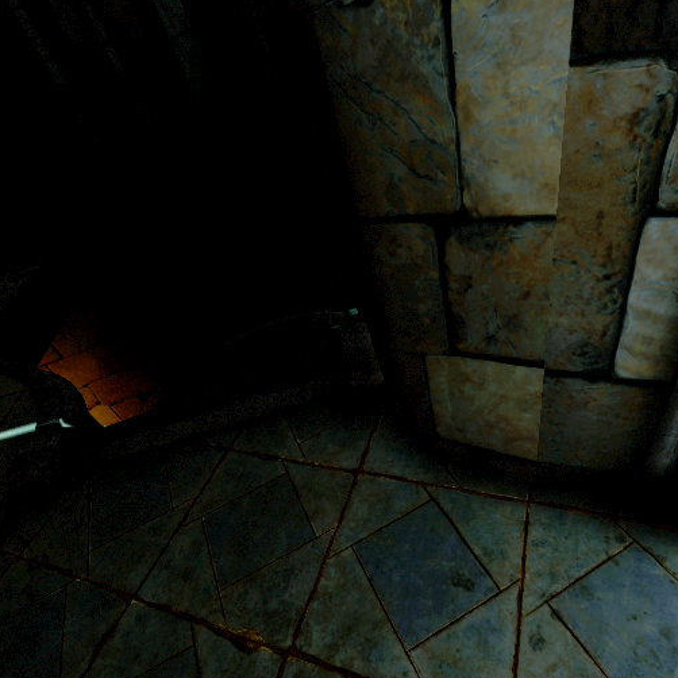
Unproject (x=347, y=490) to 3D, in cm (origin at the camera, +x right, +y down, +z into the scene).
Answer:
(6, 87, 241)

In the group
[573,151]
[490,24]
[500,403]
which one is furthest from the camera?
[500,403]

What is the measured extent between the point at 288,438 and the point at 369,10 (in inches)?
90.0

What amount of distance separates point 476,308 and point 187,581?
6.61 feet

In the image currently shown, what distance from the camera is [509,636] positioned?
167 centimetres

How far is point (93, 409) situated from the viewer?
28.0 feet

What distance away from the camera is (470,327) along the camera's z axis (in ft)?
5.52

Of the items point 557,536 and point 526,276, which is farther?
point 557,536

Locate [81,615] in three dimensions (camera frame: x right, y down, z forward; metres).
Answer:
(-1.32, 1.44, 2.29)

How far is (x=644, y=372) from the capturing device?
4.81 ft

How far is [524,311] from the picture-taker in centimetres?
151

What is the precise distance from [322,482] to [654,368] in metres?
1.77

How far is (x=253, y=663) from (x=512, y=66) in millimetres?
2401

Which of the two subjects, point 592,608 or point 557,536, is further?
point 557,536

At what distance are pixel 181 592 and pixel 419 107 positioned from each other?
95.4 inches

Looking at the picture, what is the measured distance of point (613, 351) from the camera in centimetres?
146

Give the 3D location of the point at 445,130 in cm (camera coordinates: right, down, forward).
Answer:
(31, -60, 126)

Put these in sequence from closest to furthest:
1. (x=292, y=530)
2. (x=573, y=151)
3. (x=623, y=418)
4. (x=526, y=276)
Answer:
1. (x=573, y=151)
2. (x=526, y=276)
3. (x=623, y=418)
4. (x=292, y=530)

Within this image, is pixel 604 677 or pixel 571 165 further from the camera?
pixel 604 677

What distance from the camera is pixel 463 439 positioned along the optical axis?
2183 mm

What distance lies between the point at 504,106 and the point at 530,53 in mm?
125

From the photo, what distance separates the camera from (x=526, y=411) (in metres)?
1.82

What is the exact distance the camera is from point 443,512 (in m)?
2.16
